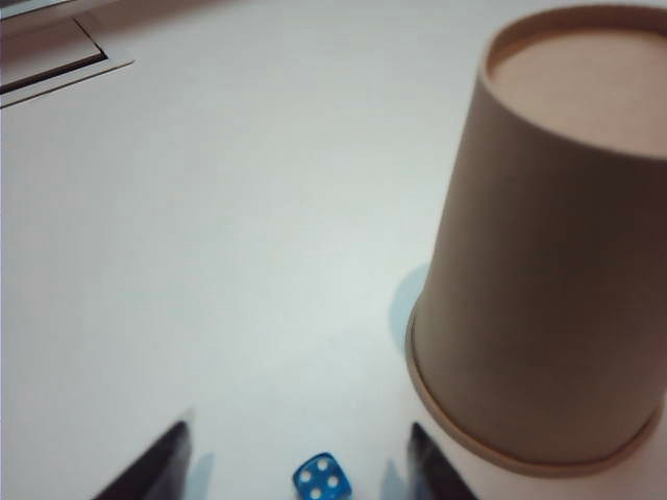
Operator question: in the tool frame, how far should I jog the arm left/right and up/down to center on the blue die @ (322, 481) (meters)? Move the gripper 0.004m to the right and 0.025m down.
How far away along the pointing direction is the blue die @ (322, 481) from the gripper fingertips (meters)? Still 0.008m.
